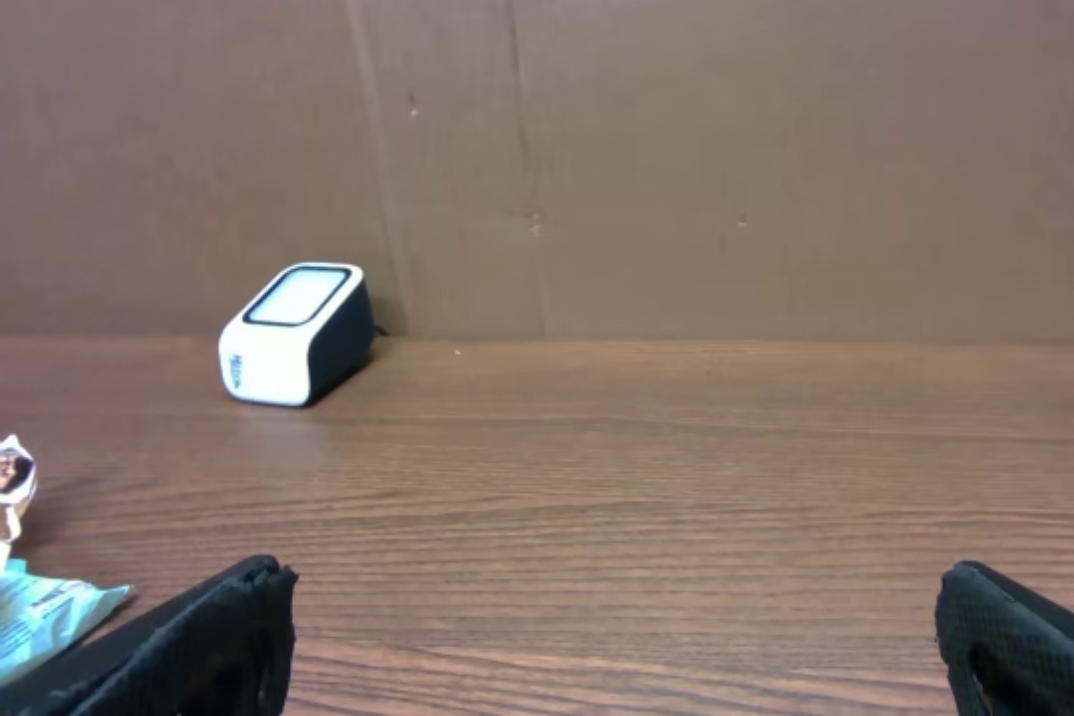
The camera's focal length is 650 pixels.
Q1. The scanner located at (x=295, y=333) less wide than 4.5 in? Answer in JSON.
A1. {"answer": false}

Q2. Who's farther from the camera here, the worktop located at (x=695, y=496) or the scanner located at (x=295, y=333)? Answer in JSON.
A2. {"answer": "scanner"}

